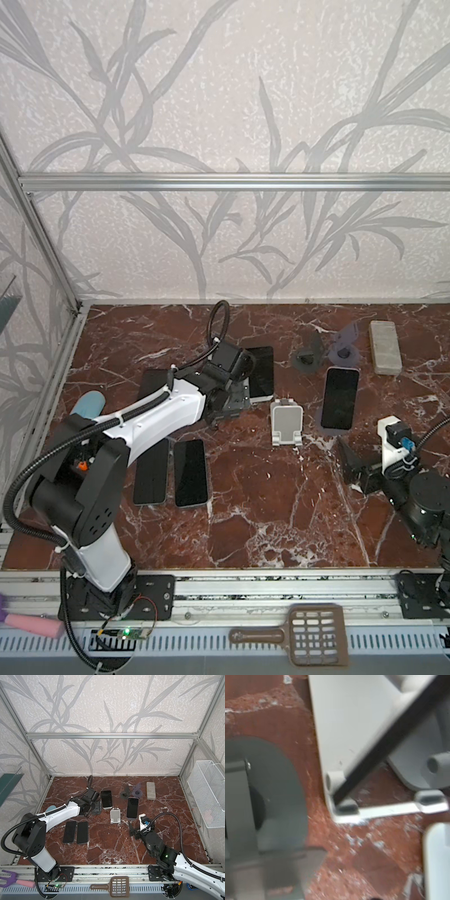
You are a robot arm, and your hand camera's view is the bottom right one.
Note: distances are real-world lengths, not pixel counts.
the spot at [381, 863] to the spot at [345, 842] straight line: 24 millimeters
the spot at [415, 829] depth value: 213 millimeters
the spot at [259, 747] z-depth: 175 millimeters
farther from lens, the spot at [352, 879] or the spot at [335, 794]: the spot at [352, 879]
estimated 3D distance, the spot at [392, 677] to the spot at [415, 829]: 100 millimeters
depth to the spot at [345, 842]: 198 millimeters
